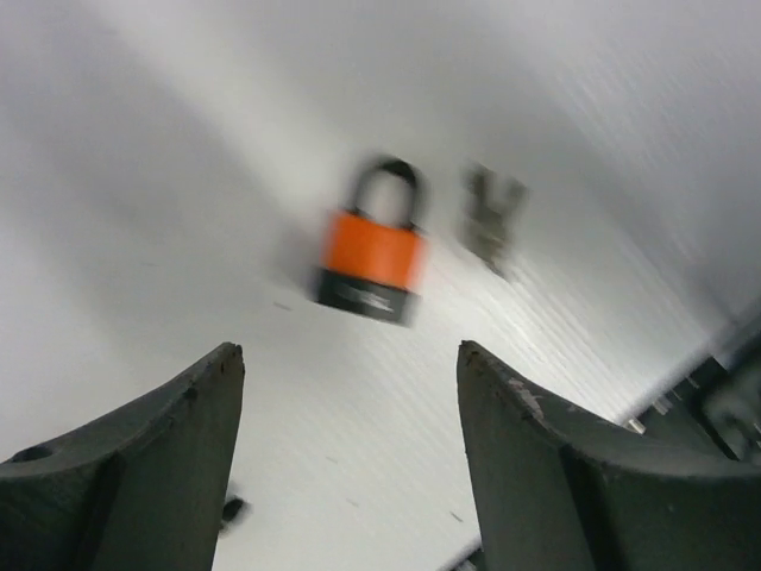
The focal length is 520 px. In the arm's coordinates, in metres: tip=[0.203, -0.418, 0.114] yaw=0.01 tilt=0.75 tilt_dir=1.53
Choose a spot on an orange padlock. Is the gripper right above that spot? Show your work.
Orange padlock: at (373, 250)
Going straight down, the gripper lands at: (341, 305)
Gap right in the image ≈ 0.014 m
Gap up in the image ≈ 0.025 m
Image right, in the arm's axes = (cos(yaw), sin(yaw)) = (cos(0.01), sin(0.01)) = (1.000, 0.010)
Image up, in the arm's axes = (-sin(yaw), cos(yaw)) = (-0.010, 1.000)
Move = gap right × image right + gap up × image up = 0.014 × (1.000, 0.010) + 0.025 × (-0.010, 1.000) = (0.014, 0.025) m
Target = tip + move = (0.203, -0.418) + (0.014, 0.025) = (0.217, -0.393) m
Distance to move = √(0.014² + 0.025²) = 0.029 m
Lined up (within 0.02 m)? 0.029 ≥ 0.02, so no
